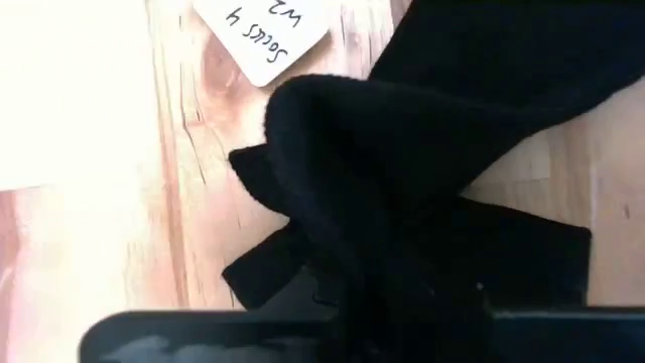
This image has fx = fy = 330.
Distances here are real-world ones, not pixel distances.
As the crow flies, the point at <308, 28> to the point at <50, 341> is 13.9 cm.
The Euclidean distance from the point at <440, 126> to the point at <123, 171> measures 10.4 cm.
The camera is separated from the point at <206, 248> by 10.6 cm.
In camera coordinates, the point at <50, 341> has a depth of 11.3 cm.
